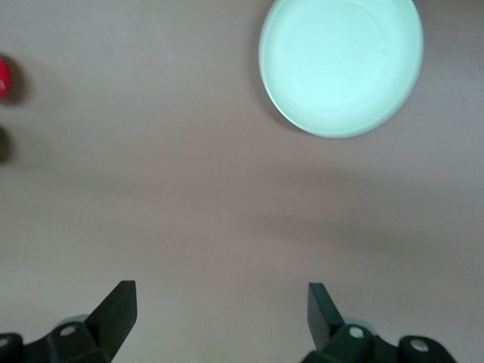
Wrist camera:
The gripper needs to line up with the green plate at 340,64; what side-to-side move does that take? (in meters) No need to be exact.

Right: 0.16 m

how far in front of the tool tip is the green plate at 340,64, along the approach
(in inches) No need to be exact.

12 in

